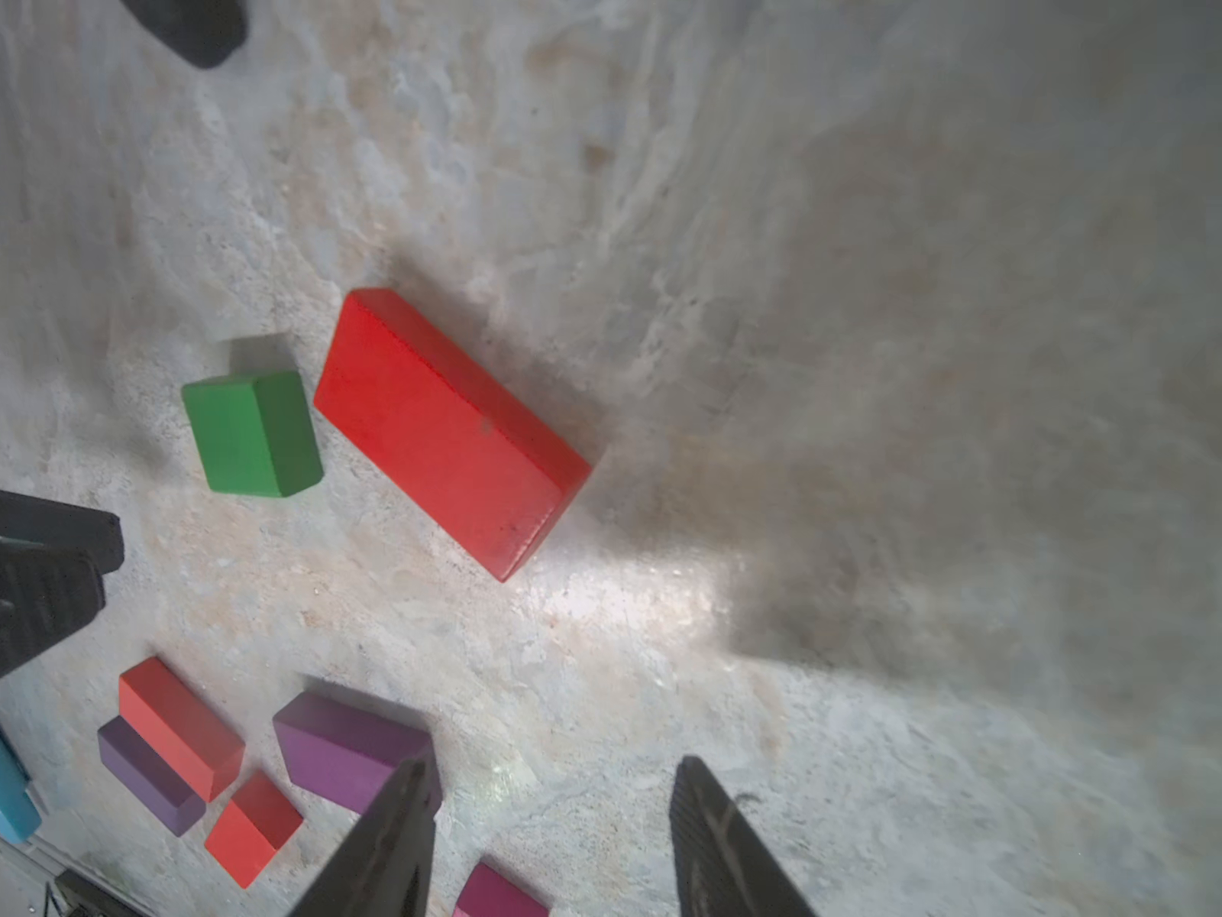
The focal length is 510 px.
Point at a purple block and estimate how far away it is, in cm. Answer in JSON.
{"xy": [130, 756], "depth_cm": 26.2}
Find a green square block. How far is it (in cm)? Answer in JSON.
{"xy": [247, 412], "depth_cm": 13.3}
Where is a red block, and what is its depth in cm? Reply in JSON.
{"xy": [415, 403], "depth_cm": 10.9}
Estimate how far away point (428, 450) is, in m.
0.112
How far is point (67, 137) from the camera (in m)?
0.156
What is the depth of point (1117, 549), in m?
0.080
